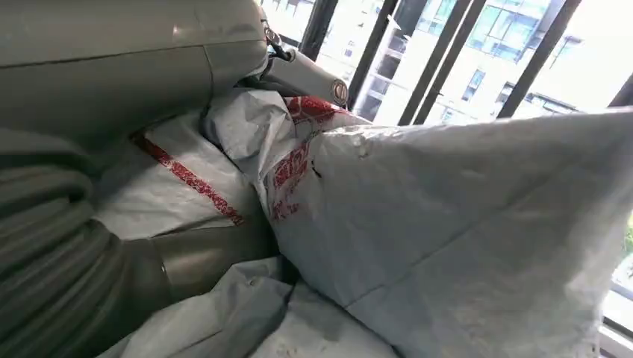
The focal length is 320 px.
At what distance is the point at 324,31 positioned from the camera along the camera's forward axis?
3196mm

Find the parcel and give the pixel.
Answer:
[418, 224]

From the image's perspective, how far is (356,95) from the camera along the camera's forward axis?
3.144 meters
